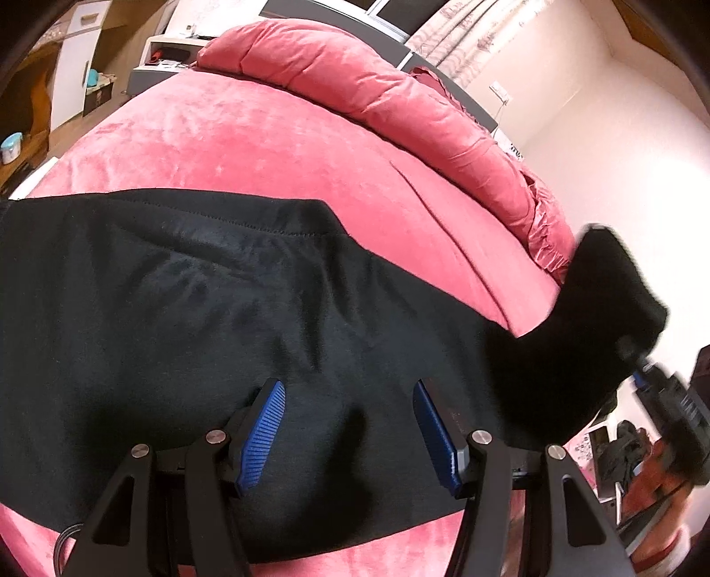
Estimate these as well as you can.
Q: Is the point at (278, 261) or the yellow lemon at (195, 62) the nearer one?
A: I don't see the yellow lemon anywhere in the frame.
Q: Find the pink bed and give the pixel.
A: (249, 147)
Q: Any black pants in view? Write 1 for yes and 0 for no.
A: 1
